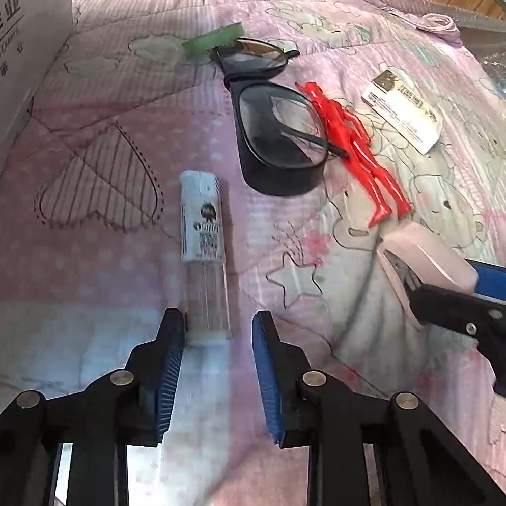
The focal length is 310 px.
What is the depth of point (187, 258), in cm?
13.9
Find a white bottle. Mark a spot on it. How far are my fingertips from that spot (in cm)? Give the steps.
Where the fingertips would meet: at (216, 319), depth ≈ 13.1 cm
White bottle: at (201, 220), depth ≈ 14.8 cm
Forward = object depth - fingertip depth = 14.8 - 13.1 = 1.7 cm
Right of the fingertips ≈ -0.7 cm
Down from the fingertips ≈ -4.3 cm
Distance = √(forward² + right² + down²) = √(1.7² + (-0.7)² + (-4.3)²) = 4.7 cm
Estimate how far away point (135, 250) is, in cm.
13.6
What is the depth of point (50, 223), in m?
0.132
